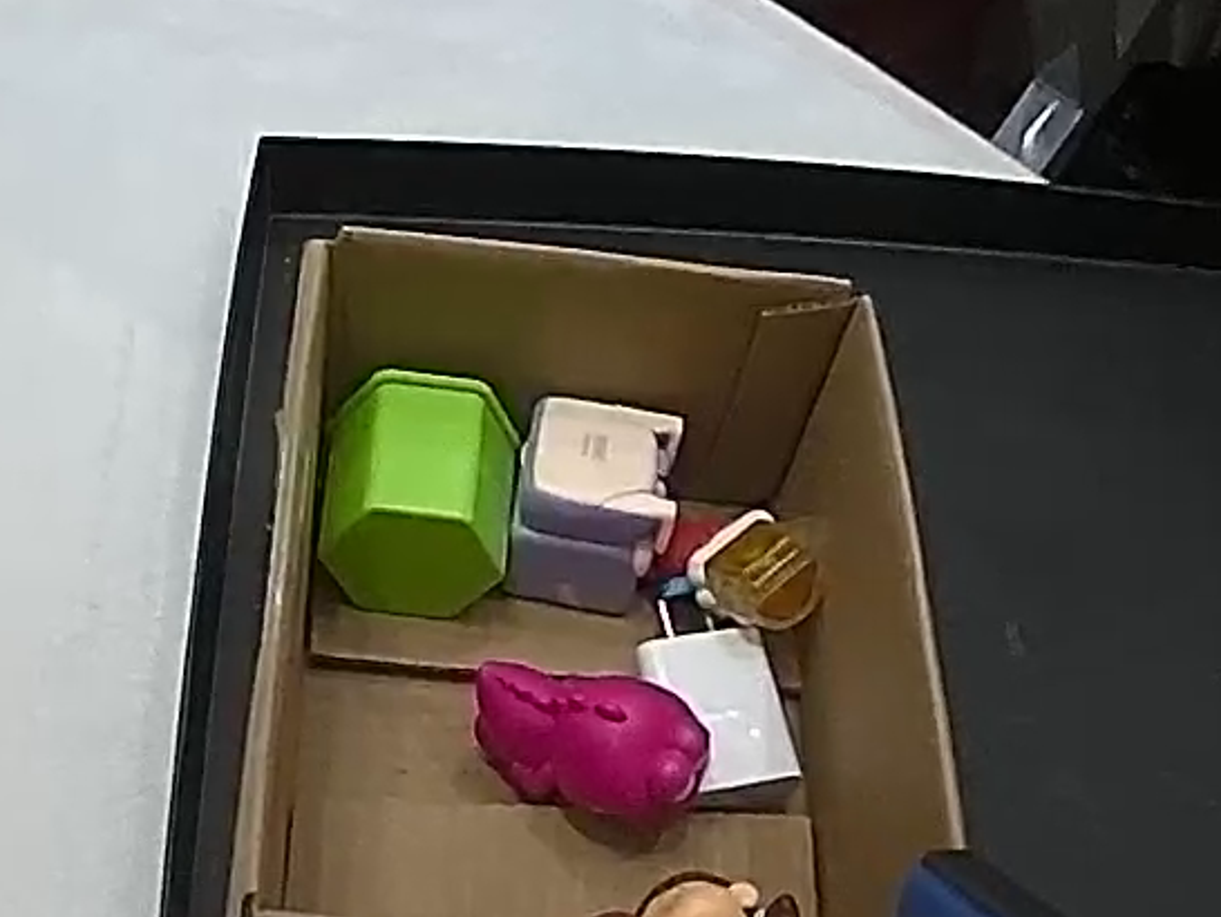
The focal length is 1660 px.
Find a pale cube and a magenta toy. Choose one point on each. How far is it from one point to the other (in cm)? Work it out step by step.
Pale cube: at (593, 490), depth ≈ 45.0 cm
Magenta toy: at (593, 743), depth ≈ 40.6 cm
Gap in the image plane ≈ 6.2 cm
Depth gap = 45.0 - 40.6 = 4.4 cm
Straight-line distance = sqrt(gap in the image plane^2 + depth gap^2) = sqrt(6.2^2 + 4.4^2) = 7.6 cm
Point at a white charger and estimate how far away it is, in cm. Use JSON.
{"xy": [727, 701], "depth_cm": 43.7}
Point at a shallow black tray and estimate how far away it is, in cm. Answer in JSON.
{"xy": [1181, 551], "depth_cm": 51.6}
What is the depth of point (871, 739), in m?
0.394
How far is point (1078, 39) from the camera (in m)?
0.864
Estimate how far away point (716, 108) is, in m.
0.648
